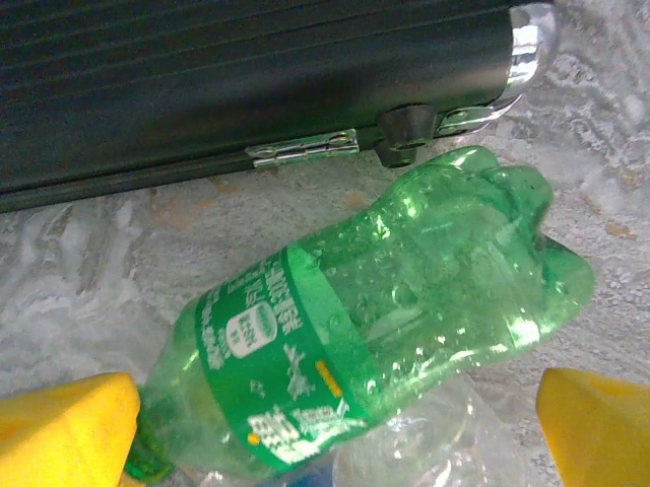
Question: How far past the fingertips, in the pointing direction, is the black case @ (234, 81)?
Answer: 3cm.

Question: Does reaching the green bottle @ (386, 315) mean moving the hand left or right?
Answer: Confirmed: right.

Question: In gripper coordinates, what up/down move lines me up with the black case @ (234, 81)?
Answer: Move the gripper 7cm up.

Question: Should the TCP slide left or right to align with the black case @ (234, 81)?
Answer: It's left for the black case @ (234, 81).

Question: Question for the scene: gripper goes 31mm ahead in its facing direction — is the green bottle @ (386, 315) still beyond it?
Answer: Nope.

